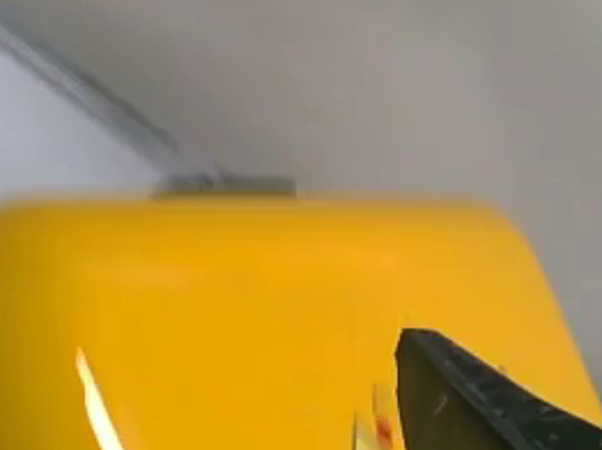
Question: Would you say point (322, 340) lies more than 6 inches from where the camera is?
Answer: yep

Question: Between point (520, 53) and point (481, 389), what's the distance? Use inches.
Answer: approximately 21.4 inches

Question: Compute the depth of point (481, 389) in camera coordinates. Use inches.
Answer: approximately 4.5 inches

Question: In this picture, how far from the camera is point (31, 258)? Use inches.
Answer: approximately 8.8 inches

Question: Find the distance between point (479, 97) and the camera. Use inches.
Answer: approximately 25.9 inches

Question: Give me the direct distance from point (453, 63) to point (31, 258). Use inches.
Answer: approximately 18.2 inches

